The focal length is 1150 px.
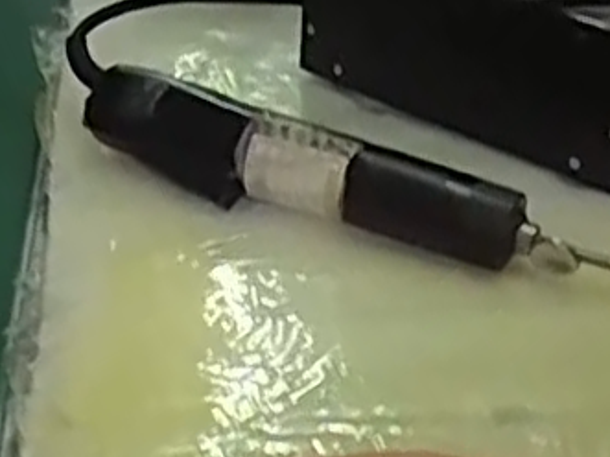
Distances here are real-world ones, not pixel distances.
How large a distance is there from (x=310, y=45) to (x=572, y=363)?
23.6 centimetres

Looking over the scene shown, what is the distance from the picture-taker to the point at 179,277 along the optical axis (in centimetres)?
45.7

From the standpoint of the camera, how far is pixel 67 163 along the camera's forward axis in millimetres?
513

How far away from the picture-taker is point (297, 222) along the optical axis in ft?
1.59

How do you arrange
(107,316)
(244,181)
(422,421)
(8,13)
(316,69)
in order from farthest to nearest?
1. (8,13)
2. (316,69)
3. (244,181)
4. (107,316)
5. (422,421)

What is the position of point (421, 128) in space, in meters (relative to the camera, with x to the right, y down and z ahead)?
(0.056, -0.049, 0.558)

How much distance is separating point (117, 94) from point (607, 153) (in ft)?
0.71

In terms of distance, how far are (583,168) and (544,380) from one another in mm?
131

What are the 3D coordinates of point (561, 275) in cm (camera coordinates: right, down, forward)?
(10.0, 1.8, 44.9)

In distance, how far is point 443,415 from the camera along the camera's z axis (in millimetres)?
397

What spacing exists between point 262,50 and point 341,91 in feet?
0.37

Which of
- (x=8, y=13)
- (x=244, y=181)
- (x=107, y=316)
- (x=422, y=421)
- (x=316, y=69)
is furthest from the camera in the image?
(x=8, y=13)

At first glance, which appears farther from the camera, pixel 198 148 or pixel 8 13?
pixel 8 13

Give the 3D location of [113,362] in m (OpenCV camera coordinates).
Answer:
(-0.069, 0.048, 0.418)

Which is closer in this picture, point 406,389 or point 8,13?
point 406,389

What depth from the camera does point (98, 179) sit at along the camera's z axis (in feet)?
1.66

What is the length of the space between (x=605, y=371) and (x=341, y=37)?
0.702 ft

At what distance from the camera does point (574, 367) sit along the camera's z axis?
0.42m

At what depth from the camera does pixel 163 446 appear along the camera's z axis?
378mm

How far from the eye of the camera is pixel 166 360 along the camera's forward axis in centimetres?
41.9

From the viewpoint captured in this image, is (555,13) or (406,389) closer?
(406,389)

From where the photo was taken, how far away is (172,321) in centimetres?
43.6

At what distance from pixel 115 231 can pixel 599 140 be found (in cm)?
21.2
